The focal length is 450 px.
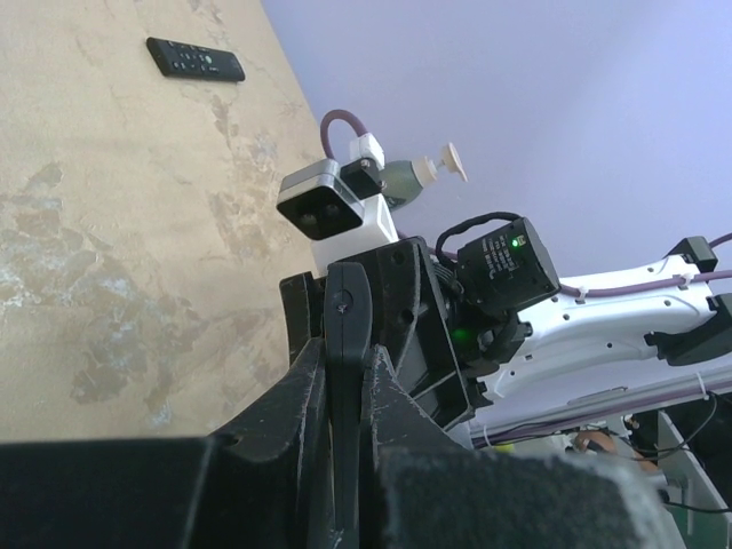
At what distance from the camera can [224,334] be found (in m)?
0.409

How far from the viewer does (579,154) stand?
721 millimetres

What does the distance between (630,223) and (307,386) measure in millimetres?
774

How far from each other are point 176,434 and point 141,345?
0.070m

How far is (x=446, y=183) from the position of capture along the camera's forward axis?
2.603ft

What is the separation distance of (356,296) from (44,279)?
0.257 metres

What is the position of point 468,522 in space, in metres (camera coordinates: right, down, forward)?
(0.008, 0.020, 0.037)

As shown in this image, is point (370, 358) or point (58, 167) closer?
point (370, 358)

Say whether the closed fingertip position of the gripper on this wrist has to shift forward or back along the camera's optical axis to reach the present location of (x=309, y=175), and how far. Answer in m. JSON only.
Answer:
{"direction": "forward", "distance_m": 0.109}

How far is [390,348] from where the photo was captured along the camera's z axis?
224 mm

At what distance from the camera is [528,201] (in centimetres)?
76.4

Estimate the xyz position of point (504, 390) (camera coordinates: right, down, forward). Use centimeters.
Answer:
(15.5, 13.2, 52.4)

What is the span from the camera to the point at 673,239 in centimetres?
71.8

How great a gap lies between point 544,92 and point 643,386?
0.526 m

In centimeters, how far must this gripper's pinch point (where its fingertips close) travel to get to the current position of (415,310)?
8.6

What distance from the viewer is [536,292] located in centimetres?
30.4

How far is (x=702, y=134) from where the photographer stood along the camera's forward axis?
666mm

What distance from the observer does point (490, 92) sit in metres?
0.731

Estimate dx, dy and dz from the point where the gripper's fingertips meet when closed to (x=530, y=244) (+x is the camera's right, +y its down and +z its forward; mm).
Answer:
(112, -47, 146)

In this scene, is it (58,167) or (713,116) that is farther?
(713,116)

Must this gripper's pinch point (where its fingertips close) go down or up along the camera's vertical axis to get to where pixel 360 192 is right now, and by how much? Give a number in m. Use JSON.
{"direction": "up", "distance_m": 0.075}

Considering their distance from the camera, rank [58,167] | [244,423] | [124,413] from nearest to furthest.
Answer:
[244,423] → [124,413] → [58,167]

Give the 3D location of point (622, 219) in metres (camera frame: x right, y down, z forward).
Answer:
(0.412, -0.098, 0.731)

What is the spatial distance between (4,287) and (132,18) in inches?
12.98

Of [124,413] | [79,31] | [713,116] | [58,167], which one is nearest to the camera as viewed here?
[124,413]

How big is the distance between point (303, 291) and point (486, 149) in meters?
0.591

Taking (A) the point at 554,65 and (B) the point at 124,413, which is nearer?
(B) the point at 124,413
